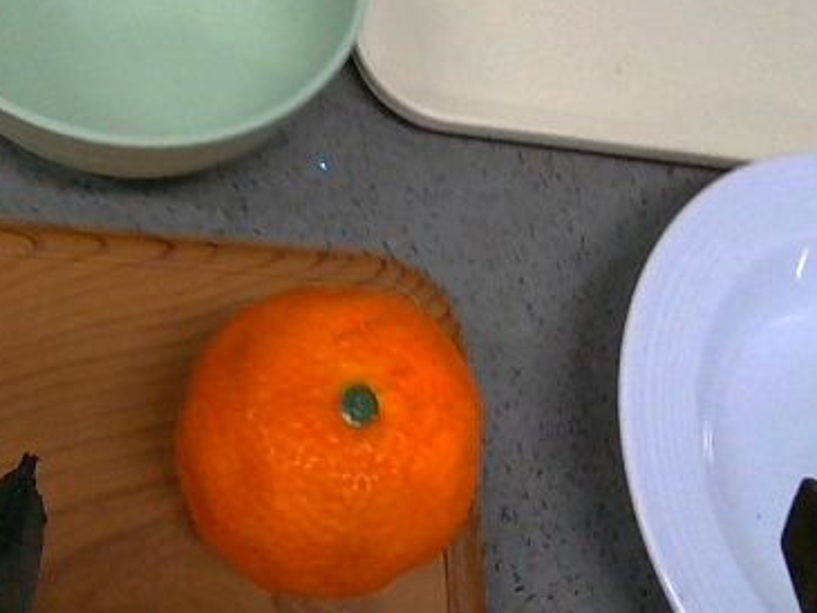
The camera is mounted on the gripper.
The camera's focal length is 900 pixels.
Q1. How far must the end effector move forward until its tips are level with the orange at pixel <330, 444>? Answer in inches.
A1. I'd say 3 inches.

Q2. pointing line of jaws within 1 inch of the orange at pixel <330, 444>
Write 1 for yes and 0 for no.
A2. 0

